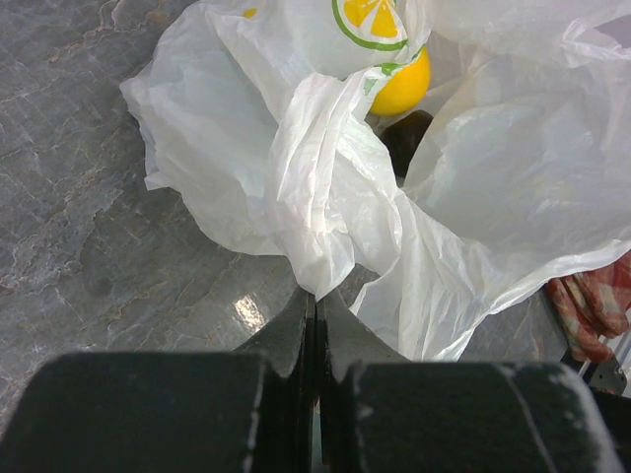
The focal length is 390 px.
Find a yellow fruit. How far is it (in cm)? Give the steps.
Pixel: (406, 89)
Opposite edges: (379, 115), (430, 65)
Span in the image = √((430 - 379)² + (115 - 65)²) = 71 px
Physical span ≈ 6.3 cm
Distance = focal length · physical span / span in the image = 390 · 6.3 / 71 = 34.6 cm
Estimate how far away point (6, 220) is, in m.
0.254
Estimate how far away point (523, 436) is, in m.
0.030
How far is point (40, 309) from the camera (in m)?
0.257
